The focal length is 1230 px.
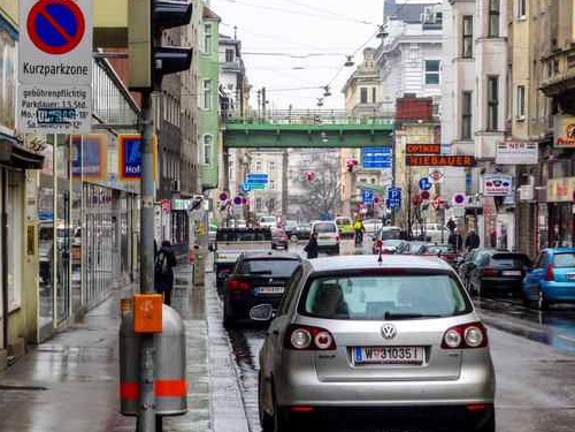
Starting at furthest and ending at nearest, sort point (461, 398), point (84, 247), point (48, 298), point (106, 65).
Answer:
point (106, 65), point (84, 247), point (48, 298), point (461, 398)

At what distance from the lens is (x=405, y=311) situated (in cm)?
907

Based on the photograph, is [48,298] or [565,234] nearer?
[48,298]

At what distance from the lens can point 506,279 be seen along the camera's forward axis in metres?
35.5

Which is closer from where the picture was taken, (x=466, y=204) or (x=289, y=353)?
(x=289, y=353)

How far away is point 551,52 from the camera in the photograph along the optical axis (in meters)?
45.6

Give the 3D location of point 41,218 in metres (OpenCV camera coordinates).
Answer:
(-3.81, 0.04, 19.16)

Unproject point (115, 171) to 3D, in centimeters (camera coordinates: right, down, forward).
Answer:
(-462, -120, 3314)

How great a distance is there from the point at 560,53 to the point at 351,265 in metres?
33.3

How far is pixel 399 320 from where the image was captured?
29.4 ft

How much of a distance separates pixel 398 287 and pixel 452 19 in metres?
55.4

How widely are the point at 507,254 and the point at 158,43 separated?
28309mm

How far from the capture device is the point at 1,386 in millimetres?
13213

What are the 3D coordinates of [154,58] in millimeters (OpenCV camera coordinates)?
(-884, -1049, 8209)

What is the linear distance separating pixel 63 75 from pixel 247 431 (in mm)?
3501

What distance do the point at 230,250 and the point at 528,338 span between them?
19418 mm

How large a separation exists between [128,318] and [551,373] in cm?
816

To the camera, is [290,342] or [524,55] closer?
[290,342]

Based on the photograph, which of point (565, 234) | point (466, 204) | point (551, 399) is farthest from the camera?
point (466, 204)

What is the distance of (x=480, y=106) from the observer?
55.0 meters

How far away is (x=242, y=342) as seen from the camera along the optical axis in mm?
20330

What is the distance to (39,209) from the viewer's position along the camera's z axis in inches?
730

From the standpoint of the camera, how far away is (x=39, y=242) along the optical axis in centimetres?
1879
